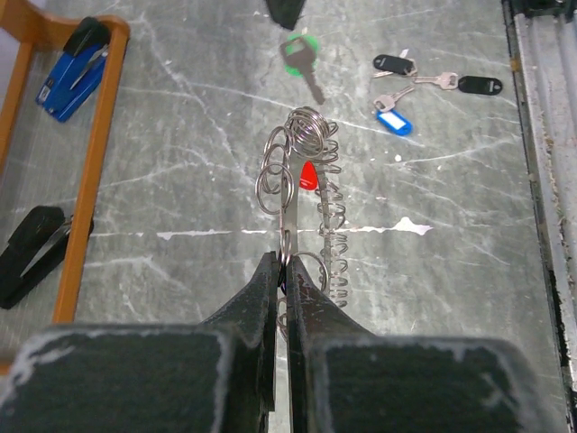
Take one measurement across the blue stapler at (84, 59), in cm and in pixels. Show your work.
Actual size ≈ 15.1 cm
Opposite edges: (53, 115), (104, 24)
Apparent size = √((104 − 53)² + (115 − 24)²) = 104 px
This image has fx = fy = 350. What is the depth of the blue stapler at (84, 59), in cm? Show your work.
Distance from the camera = focal length × actual size ÷ apparent size = 350 × 15.1 ÷ 104 = 50.8 cm
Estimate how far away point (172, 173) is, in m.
0.47
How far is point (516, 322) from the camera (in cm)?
34.2
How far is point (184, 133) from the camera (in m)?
0.48
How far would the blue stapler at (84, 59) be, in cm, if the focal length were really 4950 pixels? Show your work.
Distance from the camera = focal length × actual size ÷ apparent size = 4950 × 15.1 ÷ 104 = 718.7 cm
